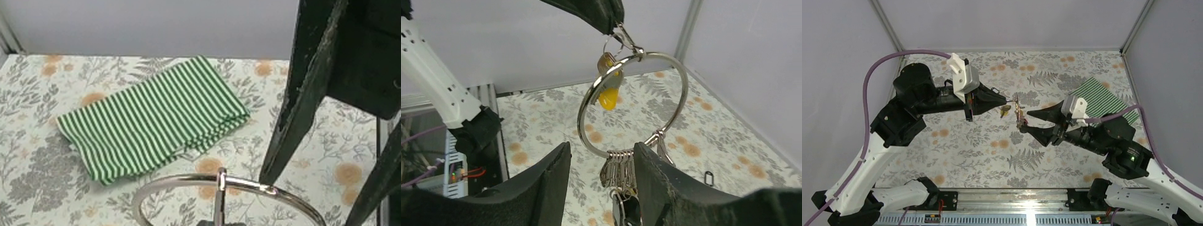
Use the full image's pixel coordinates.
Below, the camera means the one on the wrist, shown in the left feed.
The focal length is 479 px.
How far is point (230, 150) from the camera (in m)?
0.736
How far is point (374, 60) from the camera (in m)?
0.238
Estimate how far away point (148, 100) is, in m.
0.807
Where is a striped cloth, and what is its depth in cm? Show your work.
Position in the image: (153, 116)
Opposite edges: (81, 156), (231, 89)
Apparent size = sqrt((231 - 81)**2 + (156 - 89)**2) = 164 px
True size ~ 26.2 cm
Distance from the camera = focal length * true size / apparent size = 479 * 26.2 / 164 = 76.5 cm
